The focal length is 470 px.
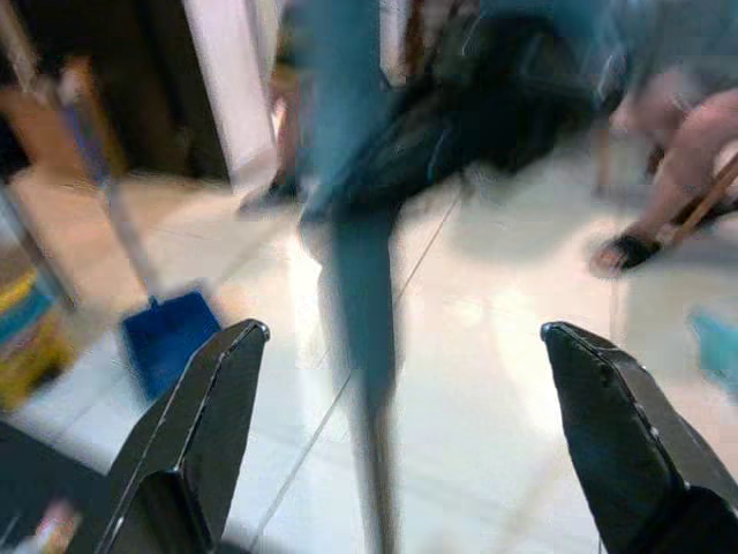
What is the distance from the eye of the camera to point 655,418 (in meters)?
0.07

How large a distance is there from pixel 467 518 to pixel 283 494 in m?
0.37

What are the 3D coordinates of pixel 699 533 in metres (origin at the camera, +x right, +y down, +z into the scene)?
(0.049, 0.038, 0.071)

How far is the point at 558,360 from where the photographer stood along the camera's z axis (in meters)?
0.11

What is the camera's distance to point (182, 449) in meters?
0.07

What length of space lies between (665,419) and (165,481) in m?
0.08

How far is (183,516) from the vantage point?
70 millimetres

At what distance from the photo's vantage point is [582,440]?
0.303 feet

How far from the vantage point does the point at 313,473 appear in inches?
38.97

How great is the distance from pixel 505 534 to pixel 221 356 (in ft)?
3.16

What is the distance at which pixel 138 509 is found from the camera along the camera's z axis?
0.06 meters

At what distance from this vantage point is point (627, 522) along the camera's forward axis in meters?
0.08

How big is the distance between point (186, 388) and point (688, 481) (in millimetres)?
76

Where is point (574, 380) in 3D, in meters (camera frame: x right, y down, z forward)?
(0.042, 0.021, 0.097)

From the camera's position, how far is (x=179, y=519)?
0.07 metres

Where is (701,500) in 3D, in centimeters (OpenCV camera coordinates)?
(4.5, 3.0, 6.4)
